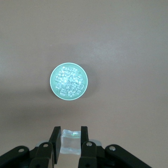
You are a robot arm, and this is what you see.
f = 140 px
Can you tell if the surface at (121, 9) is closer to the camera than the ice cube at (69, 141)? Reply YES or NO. NO.
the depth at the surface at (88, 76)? ~53.2 cm.
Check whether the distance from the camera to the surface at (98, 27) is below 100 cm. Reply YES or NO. YES.
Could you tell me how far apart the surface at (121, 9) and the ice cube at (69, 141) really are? ~51.5 cm.
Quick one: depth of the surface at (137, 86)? ~54.2 cm.
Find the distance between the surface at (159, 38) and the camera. ~52.1 cm.
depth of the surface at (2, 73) ~52.4 cm.
